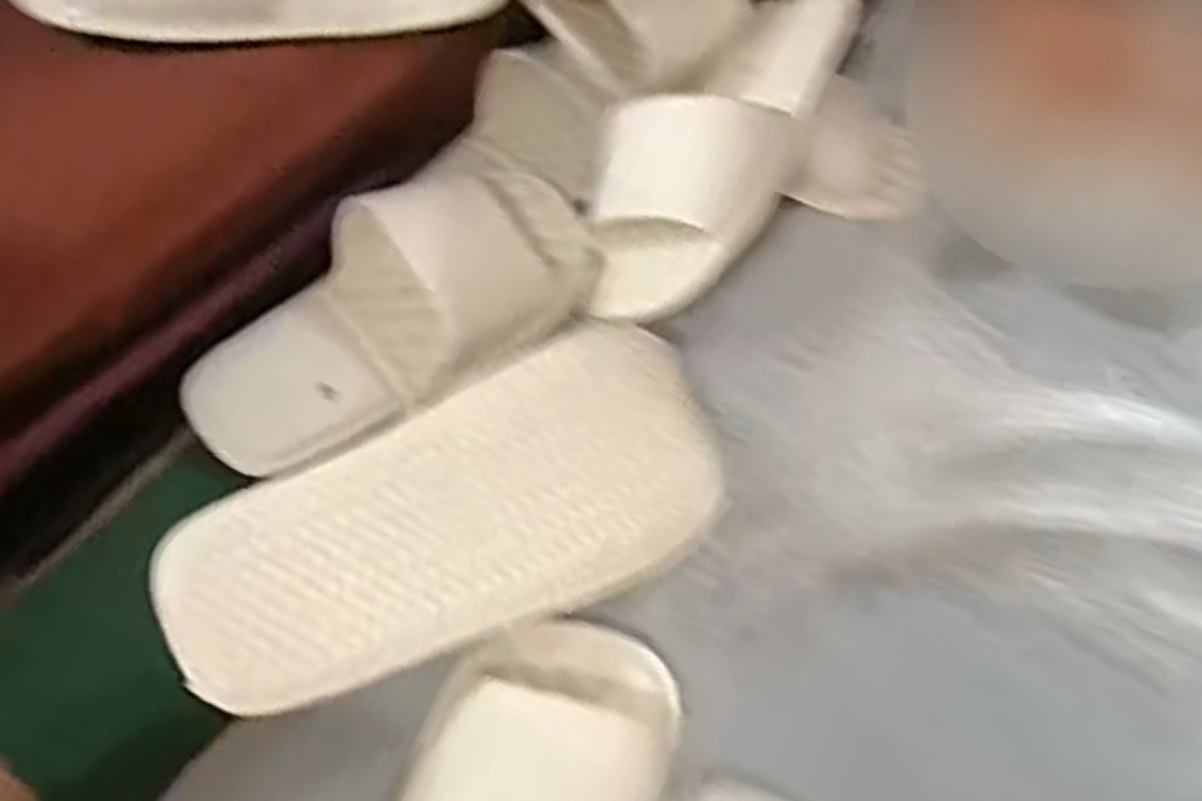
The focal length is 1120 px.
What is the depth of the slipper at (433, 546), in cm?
49.0
